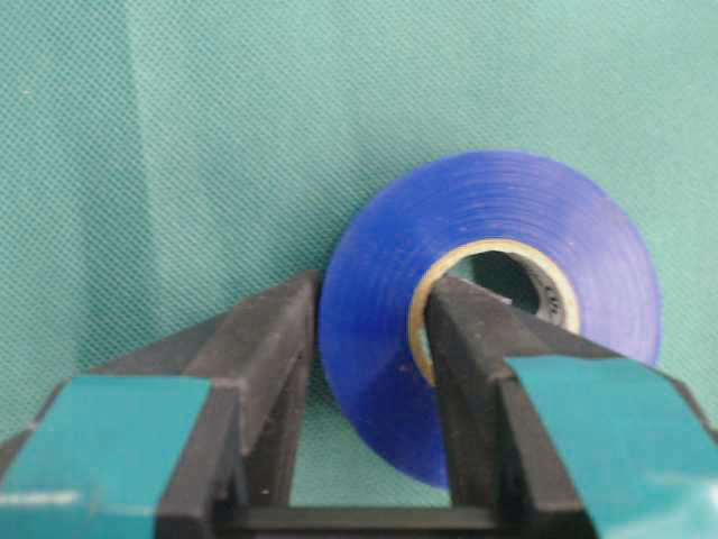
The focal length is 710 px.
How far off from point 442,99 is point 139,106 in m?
0.068

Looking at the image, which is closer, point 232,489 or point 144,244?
point 232,489

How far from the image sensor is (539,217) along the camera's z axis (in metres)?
0.136

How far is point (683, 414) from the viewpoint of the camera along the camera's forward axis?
0.258 ft

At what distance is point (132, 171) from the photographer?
0.521ft

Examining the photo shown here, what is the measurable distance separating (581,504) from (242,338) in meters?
0.060

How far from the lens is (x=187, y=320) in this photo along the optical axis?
163mm

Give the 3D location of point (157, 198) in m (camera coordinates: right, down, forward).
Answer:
(-0.043, -0.015, 0.160)

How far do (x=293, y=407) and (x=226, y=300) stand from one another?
0.037m

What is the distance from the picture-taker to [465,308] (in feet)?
0.388

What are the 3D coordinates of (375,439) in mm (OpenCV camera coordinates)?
(5, 34, 139)

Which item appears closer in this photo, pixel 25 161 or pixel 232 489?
pixel 232 489

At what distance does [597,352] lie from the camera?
98 millimetres

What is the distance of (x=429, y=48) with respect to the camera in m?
0.163

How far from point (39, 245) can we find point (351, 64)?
0.264 ft

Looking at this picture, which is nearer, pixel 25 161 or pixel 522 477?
pixel 522 477

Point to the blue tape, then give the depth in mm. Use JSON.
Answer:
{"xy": [504, 197], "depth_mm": 136}

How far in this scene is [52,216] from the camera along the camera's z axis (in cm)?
15.8
